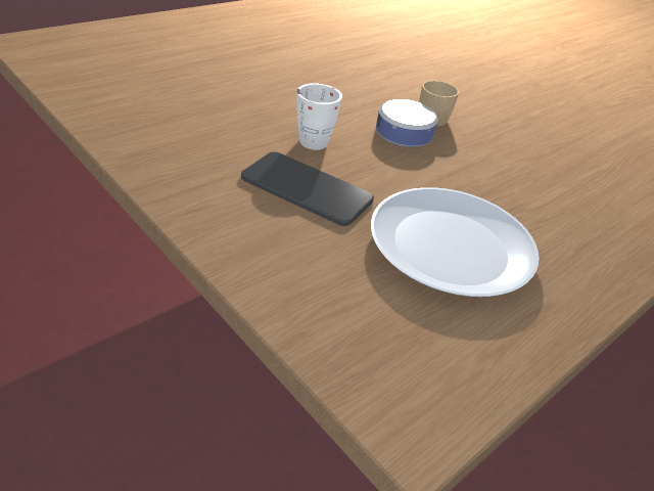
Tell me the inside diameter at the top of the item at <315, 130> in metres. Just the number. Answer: 0.052
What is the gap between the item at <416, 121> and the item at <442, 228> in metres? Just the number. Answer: 0.121
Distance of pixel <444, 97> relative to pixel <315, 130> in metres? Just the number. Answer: 0.214
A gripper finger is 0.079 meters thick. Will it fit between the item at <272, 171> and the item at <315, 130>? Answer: no
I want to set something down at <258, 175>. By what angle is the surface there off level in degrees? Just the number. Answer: 1
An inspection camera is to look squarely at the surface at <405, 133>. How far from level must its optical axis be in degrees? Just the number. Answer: 1
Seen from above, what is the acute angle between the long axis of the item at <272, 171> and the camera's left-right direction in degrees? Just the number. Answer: 31
